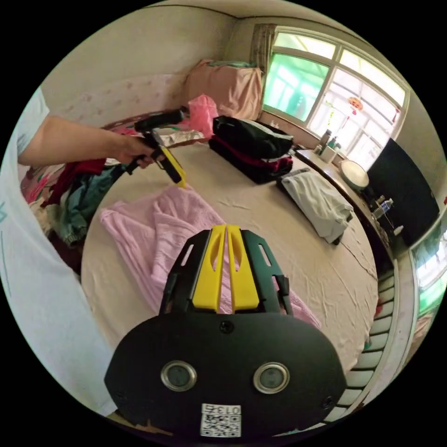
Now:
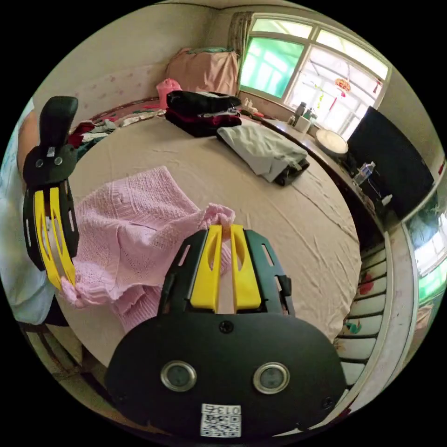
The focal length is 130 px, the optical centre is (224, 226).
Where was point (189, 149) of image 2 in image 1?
[259, 205]
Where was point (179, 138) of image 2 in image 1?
[241, 185]
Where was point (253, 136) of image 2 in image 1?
[314, 190]
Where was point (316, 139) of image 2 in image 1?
[341, 170]
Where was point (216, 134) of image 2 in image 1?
[276, 181]
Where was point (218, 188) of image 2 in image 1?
[300, 260]
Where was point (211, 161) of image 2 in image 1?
[285, 224]
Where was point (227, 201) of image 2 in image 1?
[308, 273]
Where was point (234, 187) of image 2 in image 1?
[309, 256]
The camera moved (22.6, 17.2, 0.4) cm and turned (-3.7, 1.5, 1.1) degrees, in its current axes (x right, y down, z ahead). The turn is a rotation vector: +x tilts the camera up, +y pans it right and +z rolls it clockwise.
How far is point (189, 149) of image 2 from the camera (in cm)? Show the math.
Same point in image 1: (259, 205)
Lens distortion: too large to triangulate
Estimated depth ≈ 40.6 cm
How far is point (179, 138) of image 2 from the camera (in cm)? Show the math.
Same point in image 1: (241, 185)
Lens distortion: too large to triangulate
Estimated depth ≈ 43.6 cm
